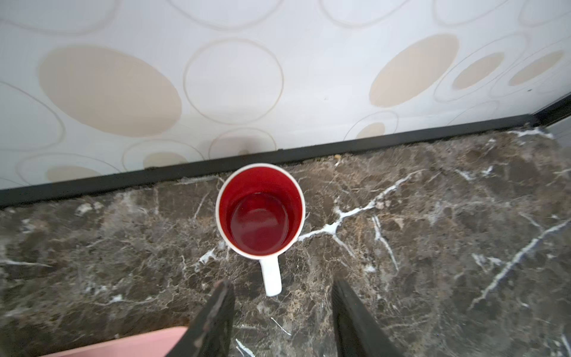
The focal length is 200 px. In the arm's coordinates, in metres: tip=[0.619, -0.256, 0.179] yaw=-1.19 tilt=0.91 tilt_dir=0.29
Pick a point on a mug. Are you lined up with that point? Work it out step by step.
Mug: at (260, 216)
Where the gripper would land if lowered vertically: (268, 287)
Offset right in the picture ≈ -0.009 m
Offset up in the picture ≈ 0.076 m
Picture right, in the arm's axes = (cos(yaw), sin(yaw)) = (cos(-1.19), sin(-1.19)) = (0.372, -0.928)
Picture up, in the arm's axes = (-sin(yaw), cos(yaw)) = (0.928, 0.372)
Move = offset right · picture right + offset up · picture up = -0.009 · (0.372, -0.928) + 0.076 · (0.928, 0.372) = (0.067, 0.037) m
Target = tip + move = (0.619, -0.256) + (0.067, 0.037) = (0.686, -0.219) m
Length of the move = √(0.067² + 0.037²) = 0.077 m
Lined up (within 0.02 m)? 0.077 ≥ 0.02, so no
